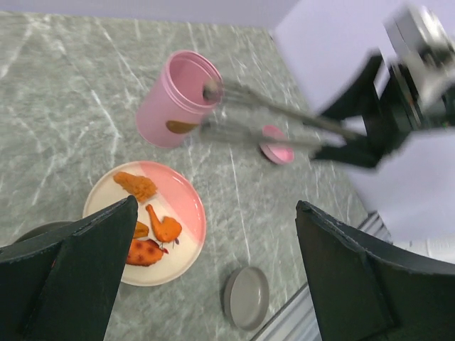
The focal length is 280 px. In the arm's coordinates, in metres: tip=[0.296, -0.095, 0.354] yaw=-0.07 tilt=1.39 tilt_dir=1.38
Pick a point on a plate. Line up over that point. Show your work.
Plate: pixel (178, 200)
Going straight down, the gripper lands at: (98, 273)
Offset right in the picture ≈ 0.110 m
Offset up in the picture ≈ 0.136 m
Picture right, in the arm's axes = (cos(yaw), sin(yaw)) = (cos(-0.07), sin(-0.07)) = (0.998, -0.070)
Picture up, in the arm's axes = (-sin(yaw), cos(yaw)) = (0.070, 0.998)
Move = offset right × picture right + offset up × picture up = 0.110 × (0.998, -0.070) + 0.136 × (0.070, 0.998) = (0.119, 0.128) m
New position = tip + move = (0.296, -0.095) + (0.119, 0.128) = (0.415, 0.033) m
Length of the move = √(0.119² + 0.128²) = 0.175 m
Lined up to begin with (within 0.02 m)? 0.175 ≥ 0.02, so no
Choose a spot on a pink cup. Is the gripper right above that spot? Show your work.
Pink cup: pixel (174, 106)
Going straight down, the gripper lands at: (98, 273)
Offset right in the picture ≈ 0.040 m
Offset up in the picture ≈ 0.237 m
Picture right, in the arm's axes = (cos(yaw), sin(yaw)) = (cos(-0.07), sin(-0.07)) = (0.998, -0.070)
Picture up, in the arm's axes = (-sin(yaw), cos(yaw)) = (0.070, 0.998)
Move = offset right × picture right + offset up × picture up = 0.040 × (0.998, -0.070) + 0.237 × (0.070, 0.998) = (0.057, 0.234) m
New position = tip + move = (0.296, -0.095) + (0.057, 0.234) = (0.353, 0.139) m
Length of the move = √(0.057² + 0.234²) = 0.241 m
Lined up (within 0.02 m)? 0.241 ≥ 0.02, so no
